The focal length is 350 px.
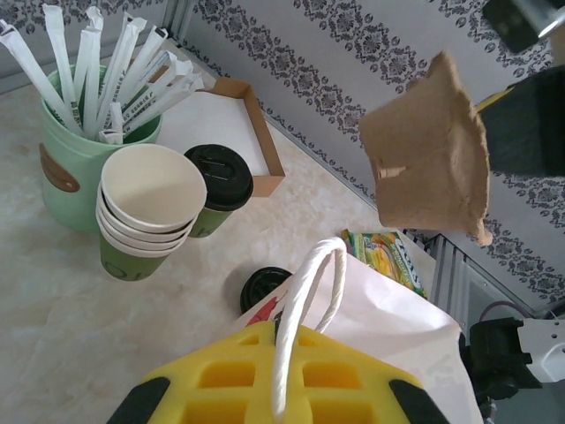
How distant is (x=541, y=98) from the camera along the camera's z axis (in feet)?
0.650

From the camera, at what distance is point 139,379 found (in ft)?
1.160

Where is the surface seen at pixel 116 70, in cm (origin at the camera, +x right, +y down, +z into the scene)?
(-15.8, -14.3, 34.0)

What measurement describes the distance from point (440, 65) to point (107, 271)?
1.197ft

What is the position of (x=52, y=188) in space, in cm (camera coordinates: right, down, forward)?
(-23.1, -2.7, 35.4)

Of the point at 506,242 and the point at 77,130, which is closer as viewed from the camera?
the point at 77,130

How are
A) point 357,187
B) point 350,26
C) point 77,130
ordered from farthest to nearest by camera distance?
1. point 357,187
2. point 350,26
3. point 77,130

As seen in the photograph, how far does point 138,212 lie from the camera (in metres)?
0.293

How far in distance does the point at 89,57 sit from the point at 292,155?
40.1cm

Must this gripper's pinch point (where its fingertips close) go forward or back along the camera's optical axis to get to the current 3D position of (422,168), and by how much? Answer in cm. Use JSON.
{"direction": "forward", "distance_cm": 6.2}

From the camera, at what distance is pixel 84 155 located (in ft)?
0.997

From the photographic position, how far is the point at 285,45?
26.24 inches

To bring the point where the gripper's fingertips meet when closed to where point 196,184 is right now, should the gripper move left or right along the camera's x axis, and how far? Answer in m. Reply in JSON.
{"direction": "left", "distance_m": 0.075}

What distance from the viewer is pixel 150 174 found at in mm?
311

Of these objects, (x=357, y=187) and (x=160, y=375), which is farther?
(x=357, y=187)

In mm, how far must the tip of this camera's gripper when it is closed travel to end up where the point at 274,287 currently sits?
377

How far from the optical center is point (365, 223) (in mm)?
660

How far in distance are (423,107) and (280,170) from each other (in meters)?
0.405

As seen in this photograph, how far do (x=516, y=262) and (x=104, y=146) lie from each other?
794 millimetres

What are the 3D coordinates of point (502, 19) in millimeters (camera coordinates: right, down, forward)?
(152, -131, 231)

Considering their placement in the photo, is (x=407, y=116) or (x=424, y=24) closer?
(x=407, y=116)

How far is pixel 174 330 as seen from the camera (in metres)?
0.395

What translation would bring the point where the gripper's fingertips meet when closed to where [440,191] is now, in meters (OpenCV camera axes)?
(0.071, -0.045, 0.058)

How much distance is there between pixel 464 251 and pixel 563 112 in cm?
63.0

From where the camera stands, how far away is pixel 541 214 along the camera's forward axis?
642 millimetres

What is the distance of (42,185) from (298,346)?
442 mm

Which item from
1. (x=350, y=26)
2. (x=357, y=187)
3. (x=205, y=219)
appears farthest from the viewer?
(x=357, y=187)
